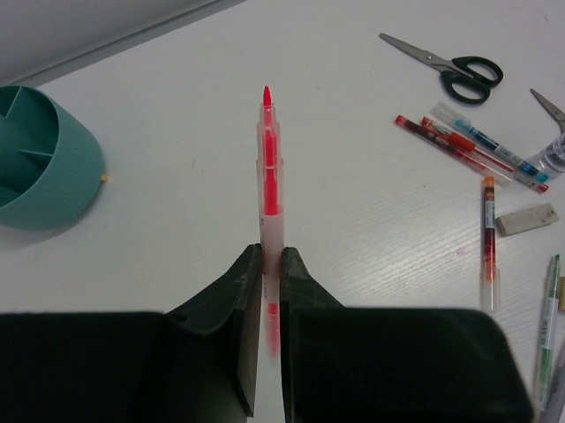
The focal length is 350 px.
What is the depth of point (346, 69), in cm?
43.4
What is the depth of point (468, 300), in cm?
33.7
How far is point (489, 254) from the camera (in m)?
0.342
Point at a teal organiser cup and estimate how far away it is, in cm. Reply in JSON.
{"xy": [51, 162], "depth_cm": 33.2}
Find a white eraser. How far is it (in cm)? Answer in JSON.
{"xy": [542, 215], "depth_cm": 34.2}
